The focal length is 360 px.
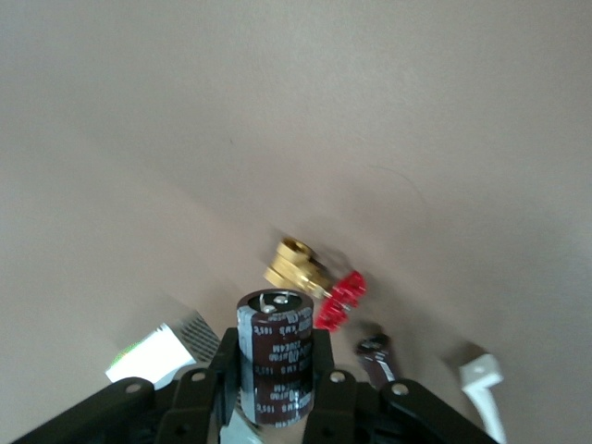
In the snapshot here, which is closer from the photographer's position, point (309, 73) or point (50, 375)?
point (309, 73)

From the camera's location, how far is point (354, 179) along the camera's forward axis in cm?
26.8

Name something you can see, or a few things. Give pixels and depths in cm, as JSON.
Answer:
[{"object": "dark brown capacitor", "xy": [275, 356], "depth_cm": 13.1}]

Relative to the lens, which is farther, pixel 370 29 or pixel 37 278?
pixel 37 278

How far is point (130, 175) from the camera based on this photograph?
322 mm

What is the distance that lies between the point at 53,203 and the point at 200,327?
0.196 metres

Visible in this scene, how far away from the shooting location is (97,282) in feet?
1.187

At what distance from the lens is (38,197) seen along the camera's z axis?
359 millimetres

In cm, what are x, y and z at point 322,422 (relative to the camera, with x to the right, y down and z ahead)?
(0.6, 4.9, 8.9)

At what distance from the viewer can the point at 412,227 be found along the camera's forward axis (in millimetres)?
264

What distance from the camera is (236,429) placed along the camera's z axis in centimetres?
30.3

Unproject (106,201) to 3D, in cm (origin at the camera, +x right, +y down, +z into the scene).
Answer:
(-18.1, -2.3, 33.6)

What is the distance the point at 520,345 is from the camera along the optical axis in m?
0.260

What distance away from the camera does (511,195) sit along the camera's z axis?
0.790ft

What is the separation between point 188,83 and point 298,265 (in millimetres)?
170

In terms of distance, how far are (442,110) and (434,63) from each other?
31mm

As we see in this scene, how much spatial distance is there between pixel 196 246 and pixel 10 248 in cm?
23.1
